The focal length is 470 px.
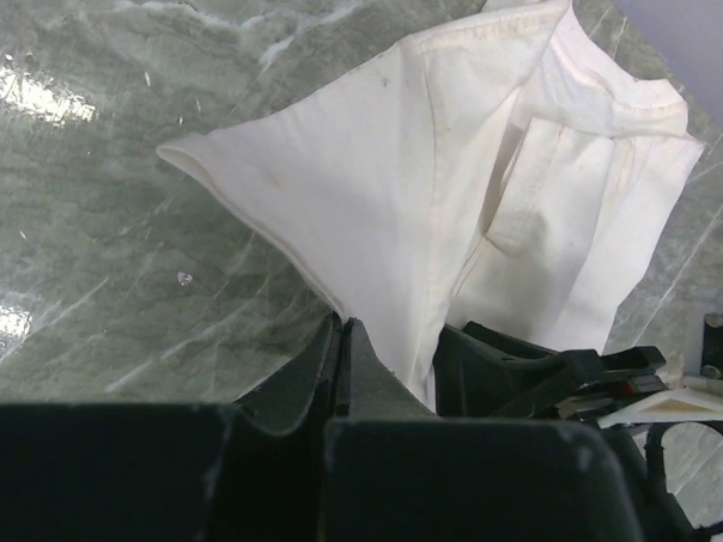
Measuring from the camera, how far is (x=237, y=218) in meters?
0.238

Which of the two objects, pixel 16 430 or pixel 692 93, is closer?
pixel 16 430

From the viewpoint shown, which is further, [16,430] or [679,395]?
[679,395]

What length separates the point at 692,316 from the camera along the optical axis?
0.178m

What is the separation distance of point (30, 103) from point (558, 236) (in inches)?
11.01

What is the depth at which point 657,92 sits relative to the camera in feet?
1.153

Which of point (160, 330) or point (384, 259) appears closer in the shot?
point (160, 330)

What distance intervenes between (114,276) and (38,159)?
0.190ft

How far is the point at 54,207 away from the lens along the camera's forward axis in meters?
0.201

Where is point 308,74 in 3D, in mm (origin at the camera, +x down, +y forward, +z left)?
(-99, 236, 27)

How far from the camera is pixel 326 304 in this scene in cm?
27.3

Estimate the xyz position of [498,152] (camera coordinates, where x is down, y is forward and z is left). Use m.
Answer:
(-0.070, 0.274, -0.081)

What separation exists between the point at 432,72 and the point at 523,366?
16.0 cm

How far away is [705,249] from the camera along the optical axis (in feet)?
1.474

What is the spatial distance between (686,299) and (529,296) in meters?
0.256

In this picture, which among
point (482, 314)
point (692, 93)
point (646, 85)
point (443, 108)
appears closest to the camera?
point (443, 108)

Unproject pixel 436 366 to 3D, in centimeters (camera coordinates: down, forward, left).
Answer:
(6.0, 29.4, -4.7)

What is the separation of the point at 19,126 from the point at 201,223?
0.081 m

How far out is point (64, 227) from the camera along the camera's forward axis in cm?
20.4

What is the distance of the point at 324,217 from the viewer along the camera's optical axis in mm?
251

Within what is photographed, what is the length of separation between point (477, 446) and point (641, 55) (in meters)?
0.410

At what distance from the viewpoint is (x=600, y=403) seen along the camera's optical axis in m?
0.192

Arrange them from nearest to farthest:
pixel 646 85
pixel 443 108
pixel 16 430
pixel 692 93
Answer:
pixel 16 430 → pixel 443 108 → pixel 646 85 → pixel 692 93
